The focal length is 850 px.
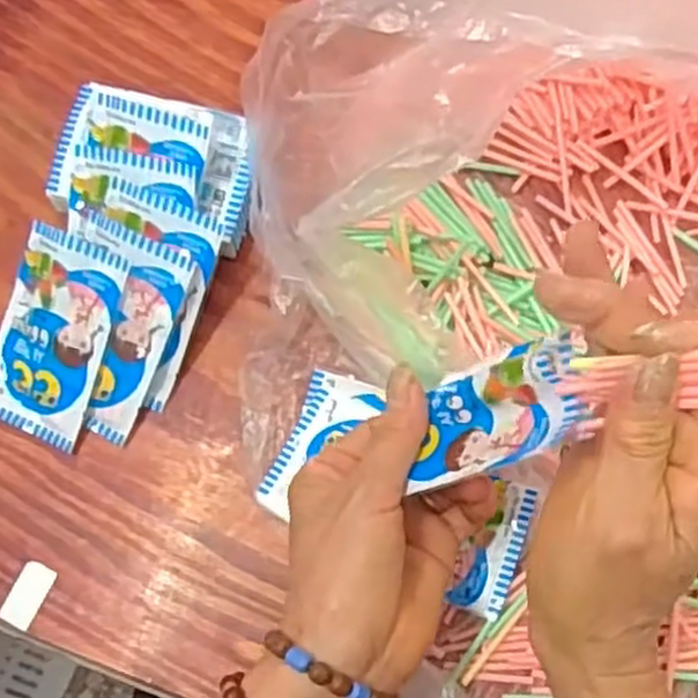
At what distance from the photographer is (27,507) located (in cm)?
44.1

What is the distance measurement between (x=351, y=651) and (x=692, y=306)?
0.900ft

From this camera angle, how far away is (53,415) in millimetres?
448

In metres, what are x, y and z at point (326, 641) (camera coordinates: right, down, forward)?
(-0.008, 0.110, 0.301)

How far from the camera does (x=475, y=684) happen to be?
15.46 inches

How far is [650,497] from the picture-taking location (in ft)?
0.868

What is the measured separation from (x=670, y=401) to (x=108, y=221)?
0.301m

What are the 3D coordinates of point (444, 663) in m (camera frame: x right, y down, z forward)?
(0.047, 0.156, 0.393)

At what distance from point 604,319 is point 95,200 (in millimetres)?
288

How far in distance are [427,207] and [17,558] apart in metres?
0.283

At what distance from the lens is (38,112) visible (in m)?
0.522

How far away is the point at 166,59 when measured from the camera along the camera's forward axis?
52.6 cm

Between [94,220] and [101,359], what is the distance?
7.1 cm

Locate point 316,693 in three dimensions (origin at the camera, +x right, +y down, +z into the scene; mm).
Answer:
(-12, 131, 303)

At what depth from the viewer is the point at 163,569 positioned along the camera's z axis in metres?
0.425

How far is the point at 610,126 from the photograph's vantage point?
48.2 cm

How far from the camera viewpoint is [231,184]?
0.469 metres
